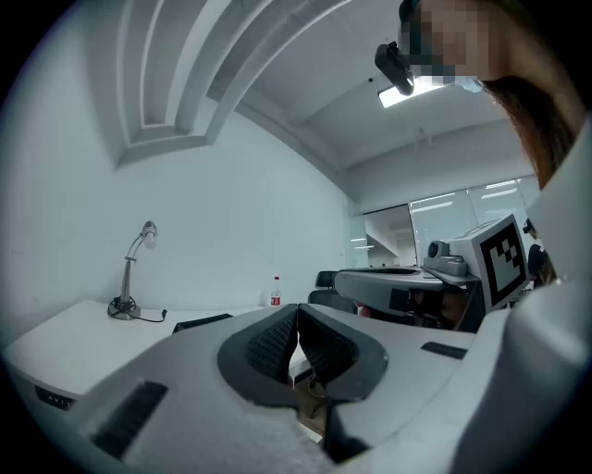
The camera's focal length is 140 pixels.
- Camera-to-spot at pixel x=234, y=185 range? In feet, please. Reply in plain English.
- Depth: 3.1 ft.
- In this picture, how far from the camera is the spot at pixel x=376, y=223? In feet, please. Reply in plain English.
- 10.0 ft or so.
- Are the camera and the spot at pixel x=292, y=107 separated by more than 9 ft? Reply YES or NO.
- NO
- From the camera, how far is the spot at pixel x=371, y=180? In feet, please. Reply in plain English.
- Close to 8.0 ft.
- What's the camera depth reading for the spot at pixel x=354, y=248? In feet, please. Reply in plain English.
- It's 7.1 ft away.
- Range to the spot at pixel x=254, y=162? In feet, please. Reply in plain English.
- Its depth is about 3.5 ft.
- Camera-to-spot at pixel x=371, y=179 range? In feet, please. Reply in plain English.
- Approximately 8.0 ft.
